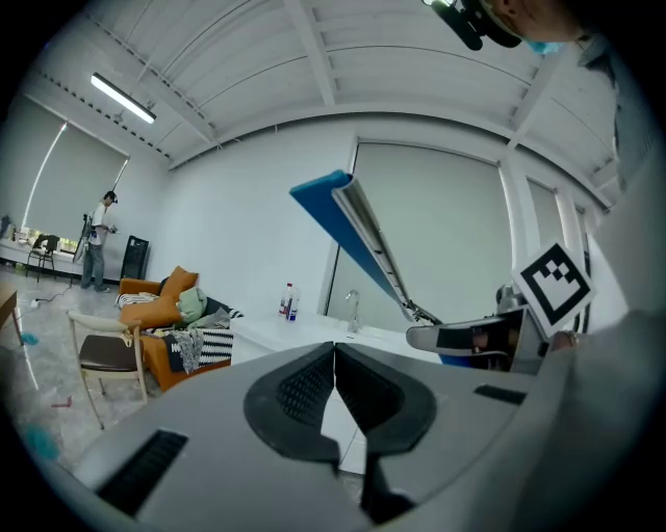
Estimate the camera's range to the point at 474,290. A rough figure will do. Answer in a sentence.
The point at 474,290 has a depth from the camera of 100 cm.
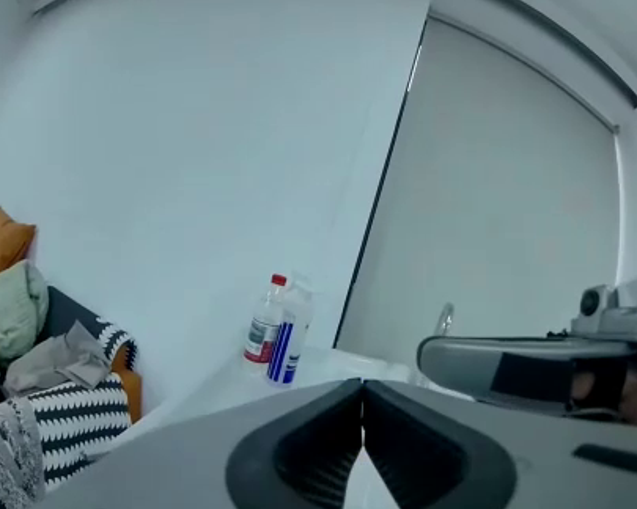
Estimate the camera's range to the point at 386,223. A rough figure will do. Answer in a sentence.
The point at 386,223 has a depth from the camera of 87 cm.
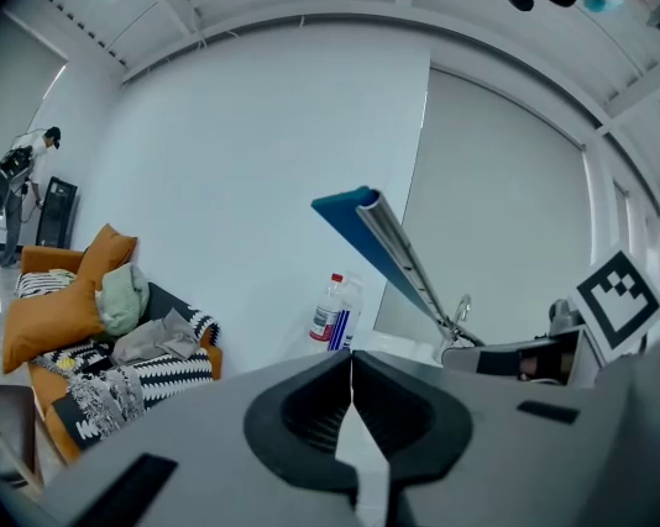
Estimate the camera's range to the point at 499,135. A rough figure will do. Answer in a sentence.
The point at 499,135 has a depth from the camera of 75 cm.
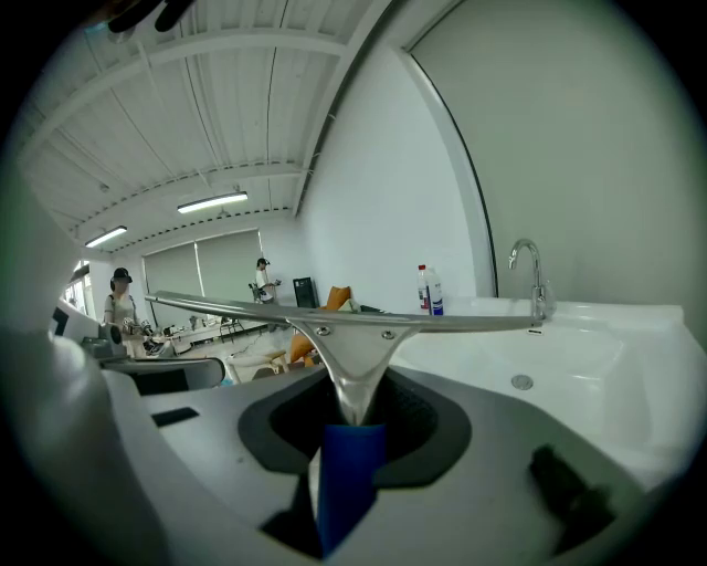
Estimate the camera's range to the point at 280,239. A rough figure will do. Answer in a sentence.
The point at 280,239 has a depth from the camera of 395 cm.
